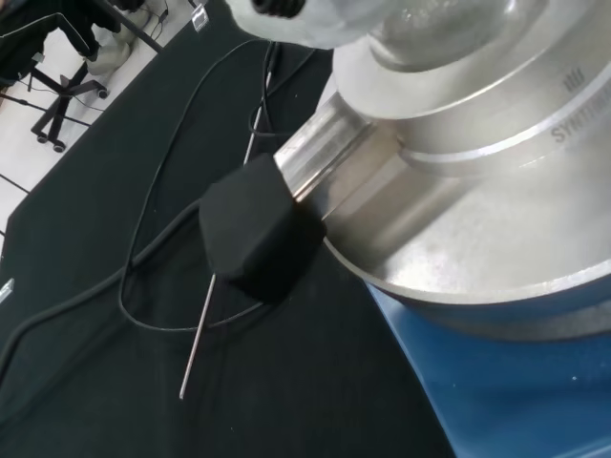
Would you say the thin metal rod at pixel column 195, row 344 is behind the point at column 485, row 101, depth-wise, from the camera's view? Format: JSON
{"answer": true}
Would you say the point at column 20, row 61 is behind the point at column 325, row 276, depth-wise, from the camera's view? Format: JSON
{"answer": true}
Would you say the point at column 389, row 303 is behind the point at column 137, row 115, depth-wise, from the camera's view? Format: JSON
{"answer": false}
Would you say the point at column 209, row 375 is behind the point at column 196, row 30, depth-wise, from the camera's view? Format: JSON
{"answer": false}
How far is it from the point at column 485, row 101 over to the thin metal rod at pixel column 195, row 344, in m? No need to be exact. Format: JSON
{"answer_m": 0.25}
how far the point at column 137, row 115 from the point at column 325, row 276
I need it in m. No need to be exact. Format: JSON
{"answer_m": 0.35}
